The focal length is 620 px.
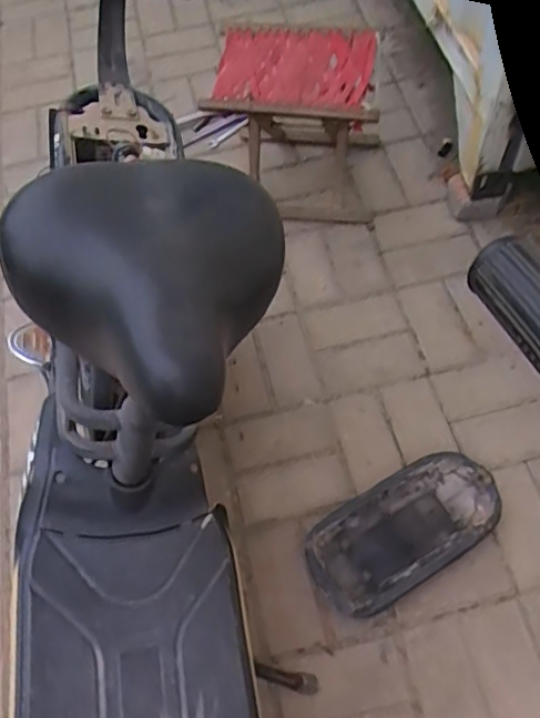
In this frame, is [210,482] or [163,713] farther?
[210,482]

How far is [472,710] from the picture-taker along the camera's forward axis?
35.81 inches

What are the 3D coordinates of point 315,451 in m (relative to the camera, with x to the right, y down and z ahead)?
(0.084, 0.170, 1.140)

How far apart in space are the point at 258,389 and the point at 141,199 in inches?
28.94

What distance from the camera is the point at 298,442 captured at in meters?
1.15

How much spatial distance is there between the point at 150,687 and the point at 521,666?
57.7 cm

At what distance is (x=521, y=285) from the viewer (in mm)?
264

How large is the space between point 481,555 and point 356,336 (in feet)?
1.55

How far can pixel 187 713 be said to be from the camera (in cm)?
68.4

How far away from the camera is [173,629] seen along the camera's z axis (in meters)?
0.73

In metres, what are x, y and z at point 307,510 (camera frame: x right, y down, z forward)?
(0.066, 0.266, 1.090)

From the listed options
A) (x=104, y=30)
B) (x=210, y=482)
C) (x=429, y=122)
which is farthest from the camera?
(x=429, y=122)

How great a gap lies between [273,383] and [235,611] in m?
0.54

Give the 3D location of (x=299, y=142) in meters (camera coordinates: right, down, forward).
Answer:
(0.073, -0.529, 1.510)

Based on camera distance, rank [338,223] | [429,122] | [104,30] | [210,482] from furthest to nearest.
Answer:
1. [429,122]
2. [338,223]
3. [210,482]
4. [104,30]

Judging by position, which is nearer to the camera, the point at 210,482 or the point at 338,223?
the point at 210,482

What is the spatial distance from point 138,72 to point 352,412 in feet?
4.43

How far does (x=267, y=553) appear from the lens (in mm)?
1053

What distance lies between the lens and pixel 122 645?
706mm

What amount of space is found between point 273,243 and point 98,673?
0.51 metres

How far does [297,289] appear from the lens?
1.30 meters

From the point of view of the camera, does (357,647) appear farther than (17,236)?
Yes

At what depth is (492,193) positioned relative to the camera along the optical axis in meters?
1.33
